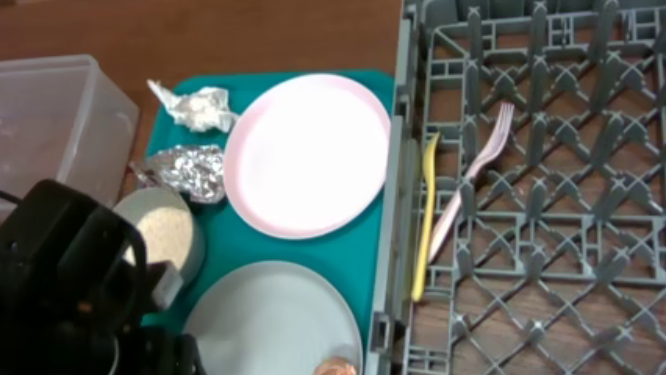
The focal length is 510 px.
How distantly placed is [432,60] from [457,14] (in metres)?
0.05

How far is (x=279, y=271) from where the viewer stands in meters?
0.50

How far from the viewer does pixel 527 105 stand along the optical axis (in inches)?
18.56

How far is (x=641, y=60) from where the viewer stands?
463 millimetres

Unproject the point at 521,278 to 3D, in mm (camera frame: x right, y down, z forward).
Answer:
(161, 78, 433)

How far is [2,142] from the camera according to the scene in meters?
0.70

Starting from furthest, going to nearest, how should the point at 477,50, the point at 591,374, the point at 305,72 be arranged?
1. the point at 305,72
2. the point at 477,50
3. the point at 591,374

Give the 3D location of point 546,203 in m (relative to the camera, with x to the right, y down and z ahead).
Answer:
(0.184, 0.015, 0.442)

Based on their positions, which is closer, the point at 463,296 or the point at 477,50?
the point at 463,296

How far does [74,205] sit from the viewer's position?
0.970 ft

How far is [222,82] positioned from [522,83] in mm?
335

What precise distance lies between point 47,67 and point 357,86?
36.8 cm

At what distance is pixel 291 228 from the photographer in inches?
20.11

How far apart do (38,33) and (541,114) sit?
29.31 inches

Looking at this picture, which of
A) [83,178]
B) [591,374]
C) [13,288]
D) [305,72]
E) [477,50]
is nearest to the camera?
[13,288]

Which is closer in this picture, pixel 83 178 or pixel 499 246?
pixel 499 246

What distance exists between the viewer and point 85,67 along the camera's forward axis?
57.9 cm

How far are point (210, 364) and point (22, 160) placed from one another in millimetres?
417

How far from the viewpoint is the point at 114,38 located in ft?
2.36

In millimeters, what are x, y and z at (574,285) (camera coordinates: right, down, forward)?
(199, 81, 419)

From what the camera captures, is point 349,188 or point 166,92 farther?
point 166,92

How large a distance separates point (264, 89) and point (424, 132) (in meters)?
0.21

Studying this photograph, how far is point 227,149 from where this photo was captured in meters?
0.55
